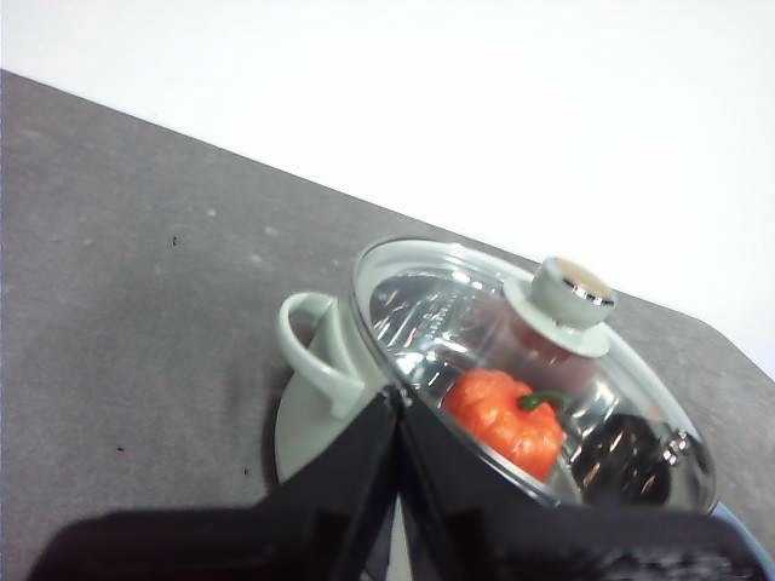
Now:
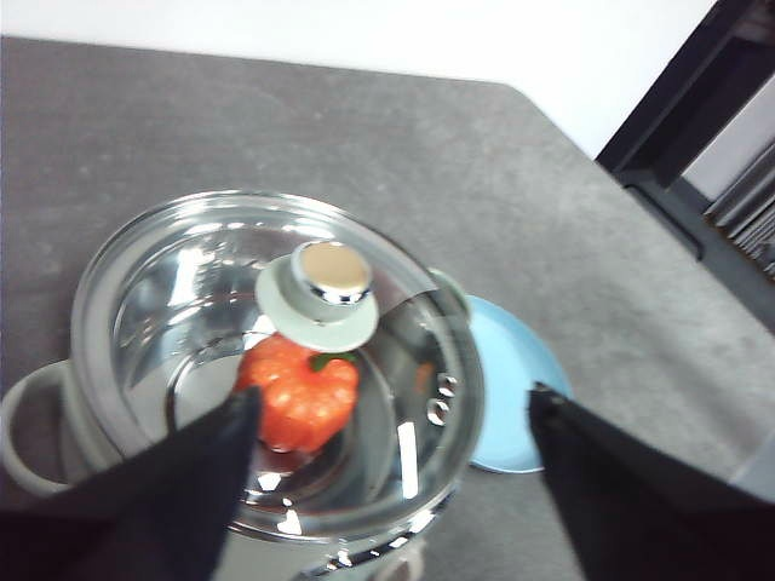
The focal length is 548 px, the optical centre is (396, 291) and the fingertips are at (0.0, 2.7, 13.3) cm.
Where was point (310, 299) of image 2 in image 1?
[560, 290]
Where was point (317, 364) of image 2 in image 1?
[527, 402]
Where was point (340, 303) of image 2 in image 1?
[587, 299]
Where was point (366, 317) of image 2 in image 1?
[600, 341]
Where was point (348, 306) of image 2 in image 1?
[592, 307]
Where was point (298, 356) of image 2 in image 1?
[509, 389]
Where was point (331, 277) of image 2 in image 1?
[581, 277]
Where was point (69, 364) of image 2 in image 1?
[338, 298]
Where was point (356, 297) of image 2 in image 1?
[599, 300]
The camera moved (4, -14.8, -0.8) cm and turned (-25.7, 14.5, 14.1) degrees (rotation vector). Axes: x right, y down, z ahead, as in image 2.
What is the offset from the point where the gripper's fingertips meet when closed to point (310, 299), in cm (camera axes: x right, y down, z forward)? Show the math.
In image 1: (560, 290)
Lens distortion: small
Corrected for the turn = (560, 290) rotated by (25.7, -14.5, -14.1) degrees = (389, 6)
Parallax in y = 6 - 299 = -293 px
Pixels from centre = 6 - 291 = -285 px
Depth = (focal length * move down - pixels from centre * move ahead) / parallax = (548 * (-14.8) - (-285) * (-0.8)) / (-293) = (-8110.4 - 228) / (-293) = -8338.4 / (-293) = 28.5 cm
Right of the camera = (x - centre x) * depth / focal length = (310 - 396) * 28.5 / 548 = -4.5 cm
Down from the camera = (y - centre y) * depth / focal length = (299 - 291) * 28.5 / 548 = 0.4 cm
Offset = (right, down, depth) - fingertips = (-4.5, 0.4, 28.5) - (0.0, 2.7, 13.3) = (-4.5, -2.3, 15.2) cm
If I closed now, would that point be between the fingertips? no
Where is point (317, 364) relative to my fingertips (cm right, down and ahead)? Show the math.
In image 1: (527, 402)
Lens distortion: small
Corrected for the turn = (527, 402) rotated by (25.7, -14.5, -14.1) degrees = (378, 135)
Parallax in y = 135 - 364 = -229 px
Pixels from centre = 135 - 291 = -156 px
Depth = (focal length * move down - pixels from centre * move ahead) / parallax = (548 * (-14.8) - (-156) * (-0.8)) / (-229) = (-8110.4 - 124.8) / (-229) = -8235.2 / (-229) = 36.0 cm
Right of the camera = (x - centre x) * depth / focal length = (317 - 396) * 36.0 / 548 = -5.2 cm
Down from the camera = (y - centre y) * depth / focal length = (364 - 291) * 36.0 / 548 = 4.8 cm
Offset = (right, down, depth) - fingertips = (-5.2, 4.8, 36.0) - (0.0, 2.7, 13.3) = (-5.2, 2.1, 22.7) cm
If I closed now, would that point be between the fingertips? no
